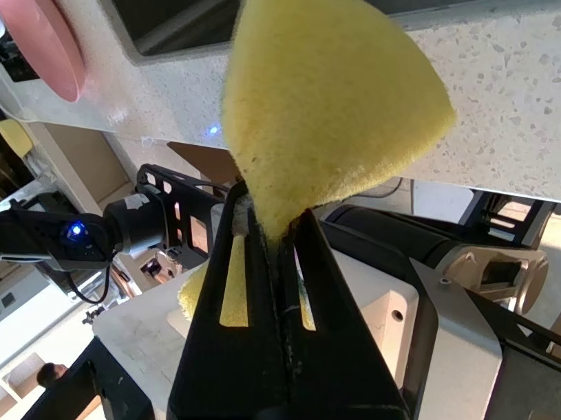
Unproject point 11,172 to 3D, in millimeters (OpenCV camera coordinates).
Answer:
(-908, -129, 1387)

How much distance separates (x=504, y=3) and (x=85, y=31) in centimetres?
47.8

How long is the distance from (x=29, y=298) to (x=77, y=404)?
3374 millimetres

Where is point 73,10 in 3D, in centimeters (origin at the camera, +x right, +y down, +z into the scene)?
(-25.1, -24.4, 51.0)

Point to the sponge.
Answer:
(325,95)

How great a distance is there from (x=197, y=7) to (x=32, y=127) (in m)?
0.91

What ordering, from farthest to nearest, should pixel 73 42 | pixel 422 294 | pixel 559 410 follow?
pixel 73 42, pixel 422 294, pixel 559 410

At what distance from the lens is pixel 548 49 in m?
0.21

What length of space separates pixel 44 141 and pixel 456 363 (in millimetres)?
1232

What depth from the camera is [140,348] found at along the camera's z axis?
0.35 metres

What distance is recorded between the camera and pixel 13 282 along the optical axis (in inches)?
131.34

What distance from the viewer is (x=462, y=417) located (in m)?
0.41

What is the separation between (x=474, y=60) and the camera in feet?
0.77

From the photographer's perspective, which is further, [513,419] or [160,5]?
[160,5]

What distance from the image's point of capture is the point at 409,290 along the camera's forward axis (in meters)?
0.44

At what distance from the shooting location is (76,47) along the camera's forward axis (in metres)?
0.56

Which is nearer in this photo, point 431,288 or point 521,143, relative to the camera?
point 521,143

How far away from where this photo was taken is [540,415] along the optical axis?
14.54 inches
